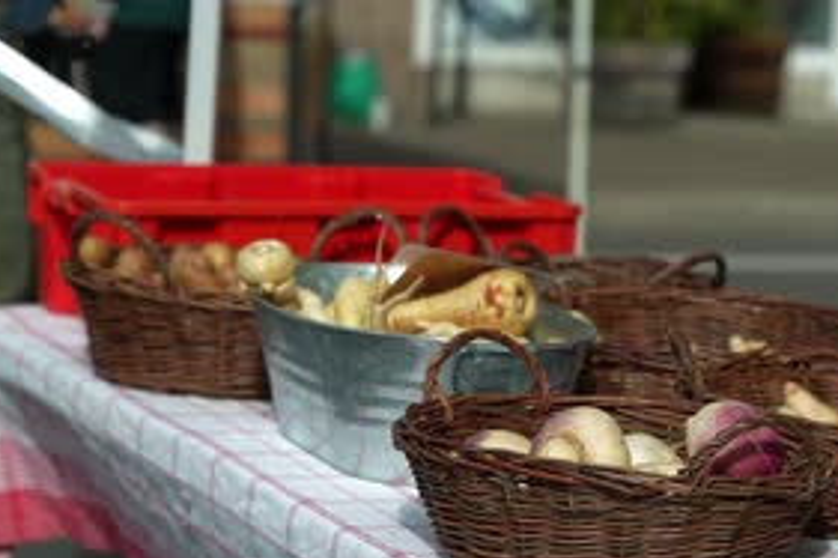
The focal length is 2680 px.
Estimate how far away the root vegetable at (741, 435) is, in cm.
303.3
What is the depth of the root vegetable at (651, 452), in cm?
312.3
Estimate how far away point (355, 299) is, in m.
3.717
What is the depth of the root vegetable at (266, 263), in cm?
394.1
